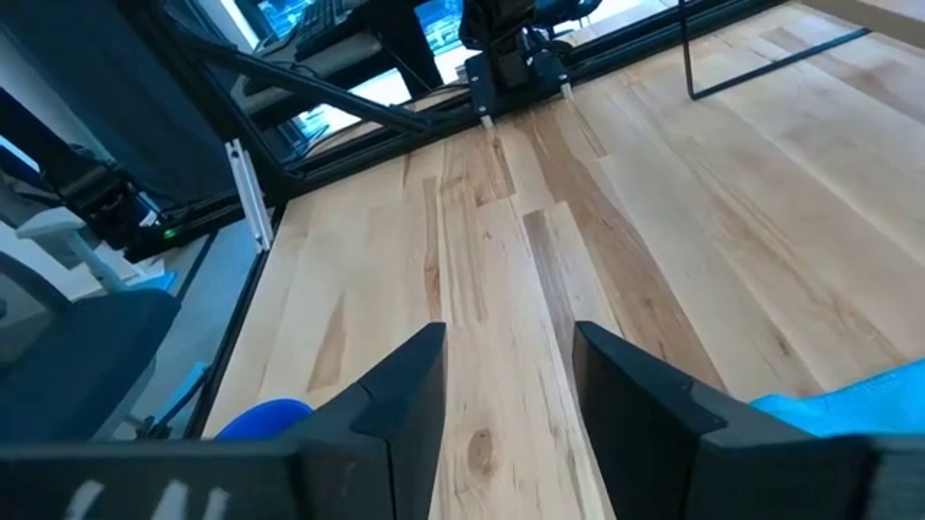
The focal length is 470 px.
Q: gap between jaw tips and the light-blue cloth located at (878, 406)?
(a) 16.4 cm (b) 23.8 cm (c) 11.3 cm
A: (b)
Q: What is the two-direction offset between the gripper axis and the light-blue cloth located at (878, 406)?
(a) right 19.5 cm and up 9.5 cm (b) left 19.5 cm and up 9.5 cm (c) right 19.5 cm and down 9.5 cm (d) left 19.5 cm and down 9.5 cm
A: (c)
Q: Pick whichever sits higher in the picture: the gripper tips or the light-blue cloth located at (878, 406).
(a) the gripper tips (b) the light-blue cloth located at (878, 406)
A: (a)
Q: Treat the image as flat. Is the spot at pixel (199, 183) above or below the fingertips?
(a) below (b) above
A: (b)
